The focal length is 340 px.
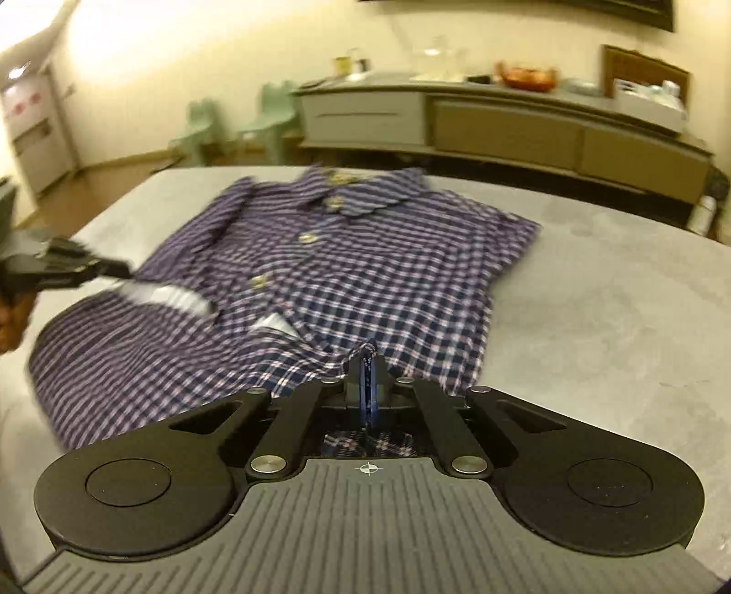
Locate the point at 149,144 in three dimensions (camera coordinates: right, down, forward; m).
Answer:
(-2.049, -1.368, 2.439)

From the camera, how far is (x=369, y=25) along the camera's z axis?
1.269 meters

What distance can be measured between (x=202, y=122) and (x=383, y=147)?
4.767ft

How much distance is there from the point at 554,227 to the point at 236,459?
0.281 m

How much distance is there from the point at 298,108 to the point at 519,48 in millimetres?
1046

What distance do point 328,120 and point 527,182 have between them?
898 mm

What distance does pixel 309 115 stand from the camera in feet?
4.674

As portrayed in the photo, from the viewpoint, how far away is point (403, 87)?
1143mm

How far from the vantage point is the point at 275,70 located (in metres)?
1.647

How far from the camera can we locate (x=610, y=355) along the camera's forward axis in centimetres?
17.1

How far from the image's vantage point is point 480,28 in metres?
1.067

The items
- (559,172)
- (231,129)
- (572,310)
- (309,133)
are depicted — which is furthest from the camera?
(231,129)

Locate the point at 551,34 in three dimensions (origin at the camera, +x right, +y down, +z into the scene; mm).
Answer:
(723, -1053, 946)

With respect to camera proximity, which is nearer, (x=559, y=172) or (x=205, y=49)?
(x=559, y=172)

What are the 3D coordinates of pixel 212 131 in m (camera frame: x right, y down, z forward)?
(-1.030, -1.040, 1.855)

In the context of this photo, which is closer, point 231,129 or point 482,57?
point 482,57

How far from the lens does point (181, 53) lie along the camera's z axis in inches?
69.34

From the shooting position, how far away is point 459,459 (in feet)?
0.194

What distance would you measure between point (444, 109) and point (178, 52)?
2129 mm

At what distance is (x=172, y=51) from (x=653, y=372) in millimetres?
2991

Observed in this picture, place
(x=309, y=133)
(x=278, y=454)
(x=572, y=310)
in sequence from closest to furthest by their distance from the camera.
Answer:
(x=278, y=454) → (x=572, y=310) → (x=309, y=133)

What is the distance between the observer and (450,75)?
1.081 m

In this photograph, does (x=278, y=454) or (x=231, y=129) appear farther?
(x=231, y=129)
